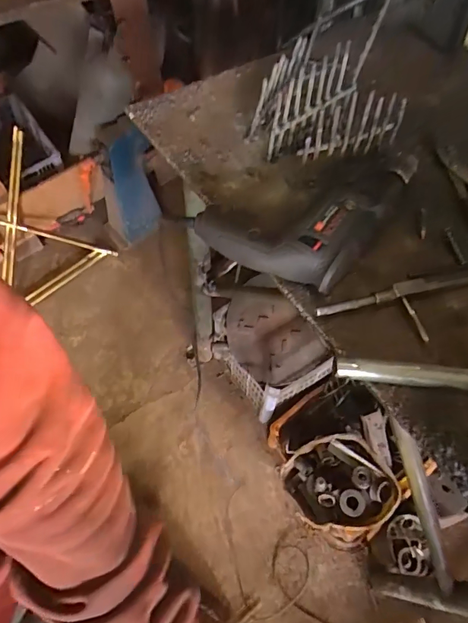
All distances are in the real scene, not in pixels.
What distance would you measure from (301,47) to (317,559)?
1.14 meters

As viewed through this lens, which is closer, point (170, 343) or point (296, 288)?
point (296, 288)

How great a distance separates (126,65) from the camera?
123.5cm

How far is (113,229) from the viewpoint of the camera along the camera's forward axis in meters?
1.63

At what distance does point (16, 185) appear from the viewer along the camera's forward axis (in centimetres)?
136.2

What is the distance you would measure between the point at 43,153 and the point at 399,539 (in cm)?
162.3

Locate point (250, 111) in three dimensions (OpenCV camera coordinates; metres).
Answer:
(0.024, -0.294, 0.594)

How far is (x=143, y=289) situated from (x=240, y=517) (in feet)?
2.69

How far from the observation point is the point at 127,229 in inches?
61.10

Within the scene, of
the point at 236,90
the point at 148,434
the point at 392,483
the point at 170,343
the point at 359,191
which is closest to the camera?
the point at 359,191

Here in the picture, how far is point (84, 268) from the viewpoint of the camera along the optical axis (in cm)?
150.8

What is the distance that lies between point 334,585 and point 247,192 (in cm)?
102.0

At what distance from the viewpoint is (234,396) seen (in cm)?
125.7

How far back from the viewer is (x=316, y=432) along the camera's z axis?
110.7 cm

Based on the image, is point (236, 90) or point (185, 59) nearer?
point (236, 90)

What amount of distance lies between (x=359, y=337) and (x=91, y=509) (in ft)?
1.01

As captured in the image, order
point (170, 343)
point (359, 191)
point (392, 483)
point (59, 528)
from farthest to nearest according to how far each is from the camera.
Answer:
point (170, 343), point (392, 483), point (359, 191), point (59, 528)

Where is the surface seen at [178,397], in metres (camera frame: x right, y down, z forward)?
(-0.176, 0.272, 1.283)

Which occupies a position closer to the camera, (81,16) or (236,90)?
(236,90)

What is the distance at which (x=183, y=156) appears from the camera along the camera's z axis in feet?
1.85

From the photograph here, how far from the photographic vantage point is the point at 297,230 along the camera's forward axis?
0.44 meters

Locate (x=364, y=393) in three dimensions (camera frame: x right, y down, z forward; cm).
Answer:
(34.7, 21.9, 107.9)

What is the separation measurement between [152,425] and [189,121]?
93.1 cm
